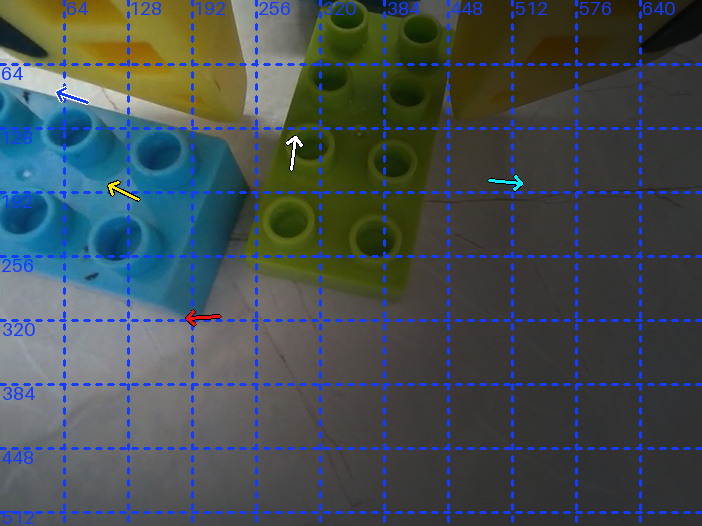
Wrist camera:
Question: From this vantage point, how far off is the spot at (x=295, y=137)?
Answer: I'd say 8.2 centimeters.

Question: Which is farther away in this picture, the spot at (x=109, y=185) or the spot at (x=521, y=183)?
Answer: Looks like the spot at (x=521, y=183).

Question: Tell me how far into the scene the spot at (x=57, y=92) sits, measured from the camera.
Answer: The camera is 10.2 centimeters from the spot at (x=57, y=92).

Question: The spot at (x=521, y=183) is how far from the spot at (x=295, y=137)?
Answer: I get 5.1 centimeters.

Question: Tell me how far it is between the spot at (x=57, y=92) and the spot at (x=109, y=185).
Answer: I get 4.7 centimeters.

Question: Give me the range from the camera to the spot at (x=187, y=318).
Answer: It's about 8.4 centimeters away.

